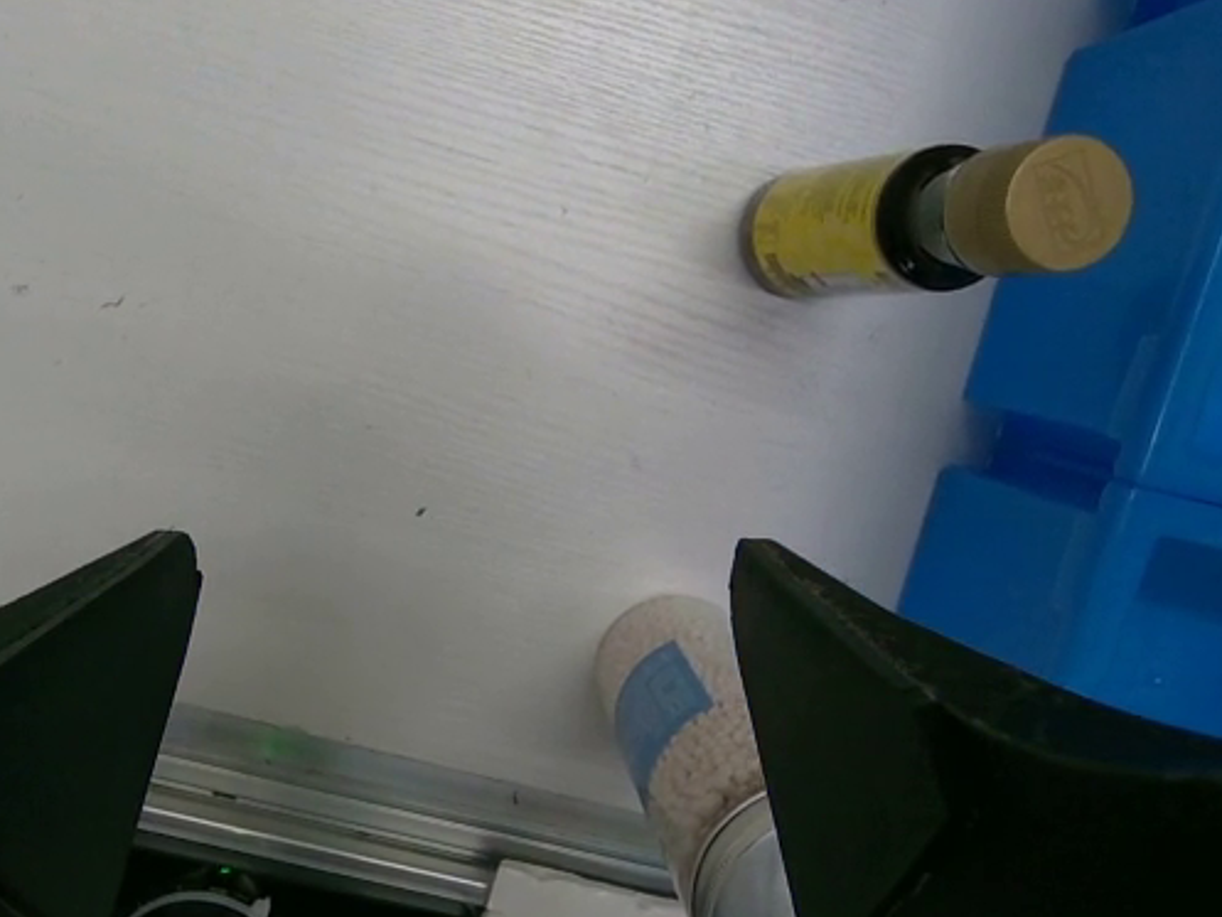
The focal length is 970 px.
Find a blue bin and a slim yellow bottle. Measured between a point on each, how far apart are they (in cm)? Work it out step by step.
Blue bin: at (1186, 625), depth ~ 37.4 cm
Slim yellow bottle: at (945, 217), depth ~ 21.6 cm
Gap in the image plane ~ 20.9 cm
Depth gap = 37.4 - 21.6 = 15.8 cm
Distance = sqrt(gap in the image plane**2 + depth gap**2) = sqrt(20.9**2 + 15.8**2) = 26.2 cm
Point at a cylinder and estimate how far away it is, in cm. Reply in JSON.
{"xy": [672, 696], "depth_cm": 29.1}
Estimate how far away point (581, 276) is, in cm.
34.1
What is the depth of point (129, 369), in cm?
33.7
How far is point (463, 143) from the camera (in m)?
0.33
